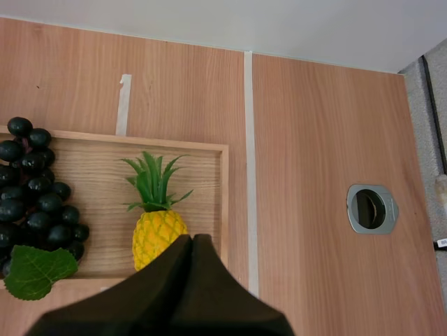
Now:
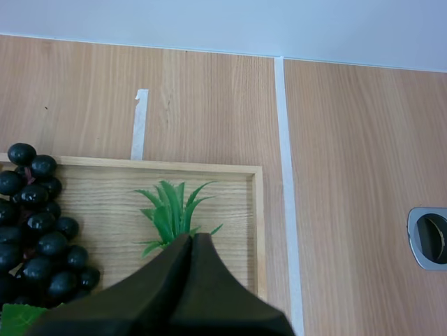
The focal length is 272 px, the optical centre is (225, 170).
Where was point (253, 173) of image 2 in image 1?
[221, 151]
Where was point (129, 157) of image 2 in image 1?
[114, 133]
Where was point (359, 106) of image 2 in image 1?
[314, 98]
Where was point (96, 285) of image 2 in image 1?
[86, 238]
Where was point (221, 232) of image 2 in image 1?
[192, 199]
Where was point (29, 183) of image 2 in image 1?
[27, 152]
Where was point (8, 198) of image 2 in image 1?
[7, 164]
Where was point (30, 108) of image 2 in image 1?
[22, 87]
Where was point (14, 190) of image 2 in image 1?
[14, 157]
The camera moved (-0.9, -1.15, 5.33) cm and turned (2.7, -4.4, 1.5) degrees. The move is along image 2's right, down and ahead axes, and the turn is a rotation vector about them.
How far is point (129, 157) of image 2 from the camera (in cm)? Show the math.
Match in image 1: (114, 133)
Lens distortion: small
Without the rotation = (114, 133) rotated by (-2.7, 4.4, -1.5) degrees = (137, 149)
Parallax in x = 137 - 129 = 8 px, too small to triangulate
Estimated depth ≈ 28.7 cm
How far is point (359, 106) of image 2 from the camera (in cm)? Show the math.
Match in image 1: (314, 98)
Lens distortion: small
Without the rotation = (314, 98) rotated by (-2.7, 4.4, -1.5) degrees = (335, 107)
Parallax in x = 335 - 359 = -24 px
Pixels from centre = 335 - 225 = 110 px
Depth = (focal length * move right - pixels from centre * move ahead) / parallax = (272 * (-0.9) - 110 * 5.33) / (-24) = (-244.8 - 586.3) / (-24) = -831.1 / (-24) = 34.6 cm
